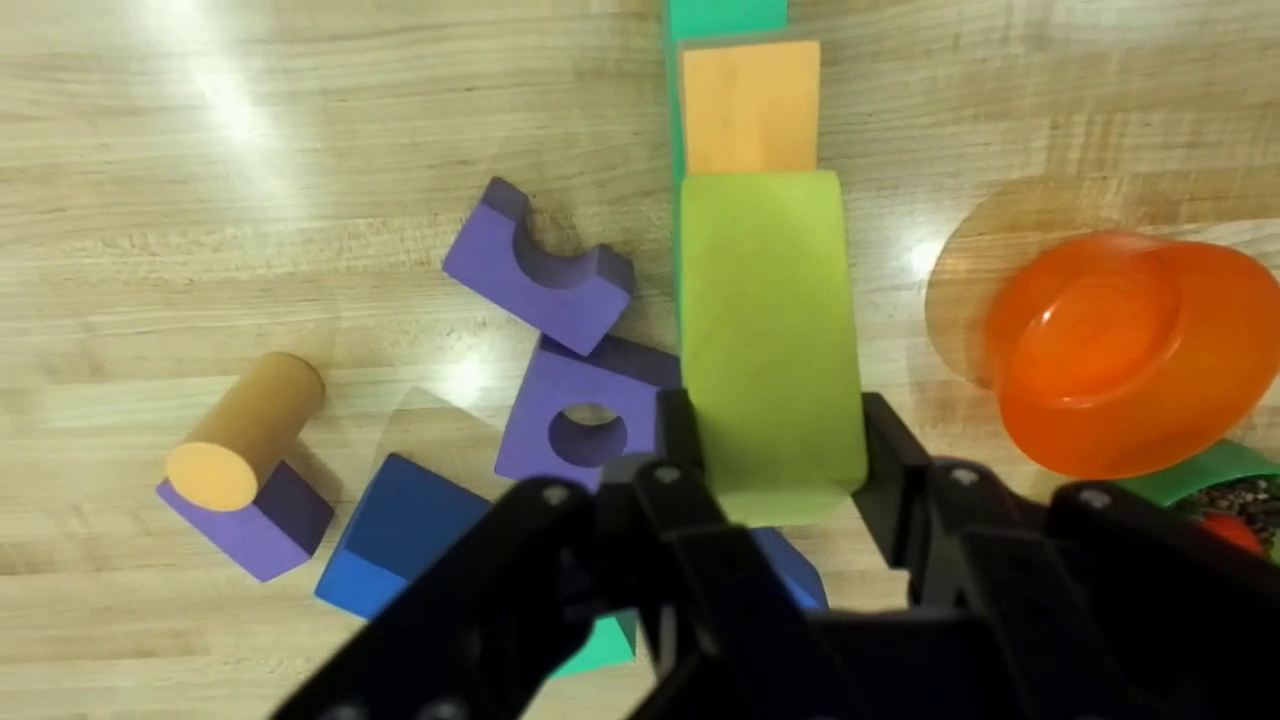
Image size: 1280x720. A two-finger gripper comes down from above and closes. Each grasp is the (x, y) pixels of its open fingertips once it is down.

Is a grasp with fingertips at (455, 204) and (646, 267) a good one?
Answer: Yes

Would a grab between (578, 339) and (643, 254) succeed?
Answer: No

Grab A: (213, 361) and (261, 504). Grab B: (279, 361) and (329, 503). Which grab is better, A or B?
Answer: A

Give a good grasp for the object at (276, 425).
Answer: [[184, 400], [301, 470]]

